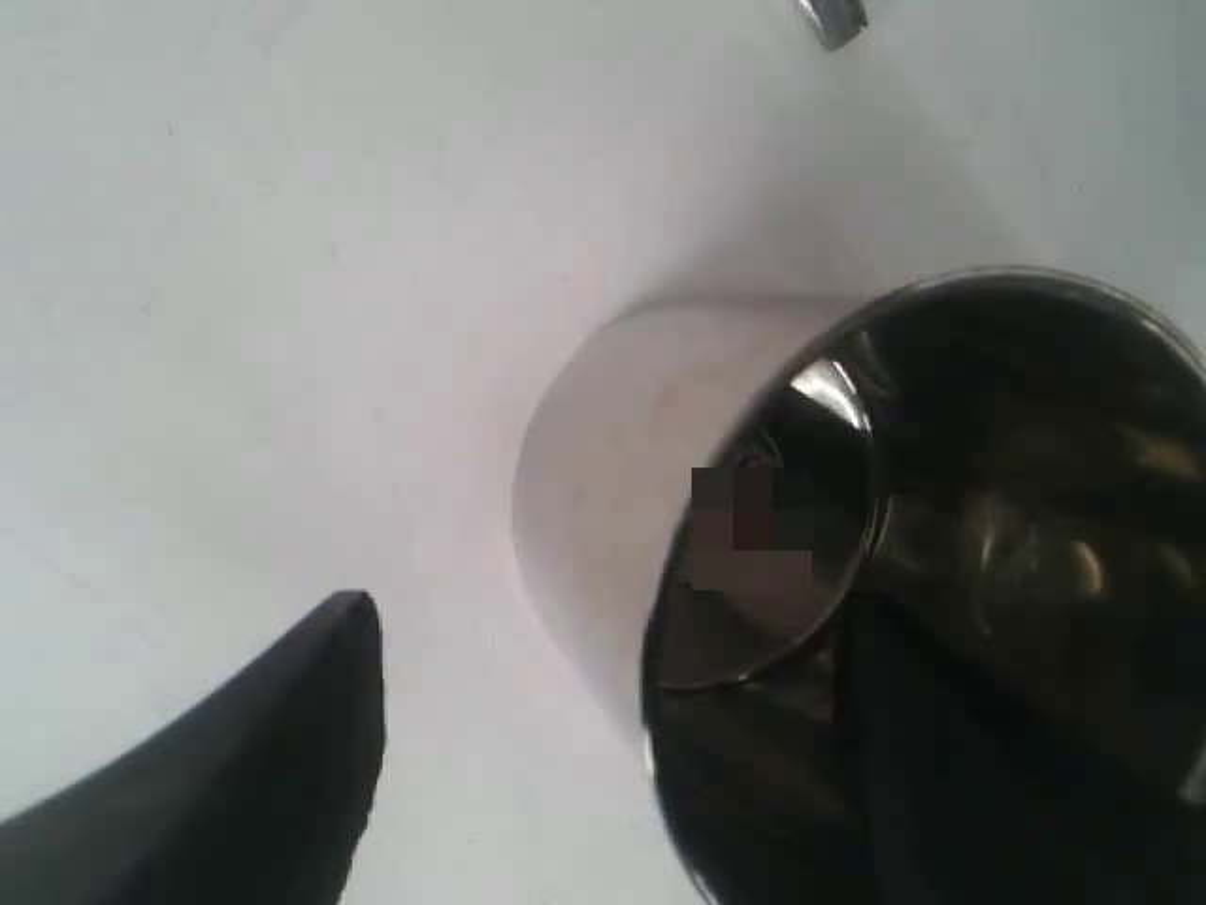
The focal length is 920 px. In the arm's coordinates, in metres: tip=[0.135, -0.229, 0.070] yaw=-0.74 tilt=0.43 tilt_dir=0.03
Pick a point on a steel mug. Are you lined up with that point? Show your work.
Steel mug: pixel (754, 530)
Spot straight below the gripper: (573, 618)
Gap right in the image ≈ 0.047 m
Gap up in the image ≈ 0.005 m
Image right, in the arm's axes = (cos(yaw), sin(yaw)) = (cos(-0.74), sin(-0.74)) = (0.738, -0.674)
Image up, in the arm's axes = (-sin(yaw), cos(yaw)) = (0.674, 0.738)
Move = gap right × image right + gap up × image up = 0.047 × (0.738, -0.674) + 0.005 × (0.674, 0.738) = (0.038, -0.028) m
New position = tip + move = (0.135, -0.229) + (0.038, -0.028) = (0.173, -0.257) m
Distance to move = √(0.038² + (-0.028)²) = 0.047 m
Lined up (within 0.02 m)? 0.047 ≥ 0.02, so no
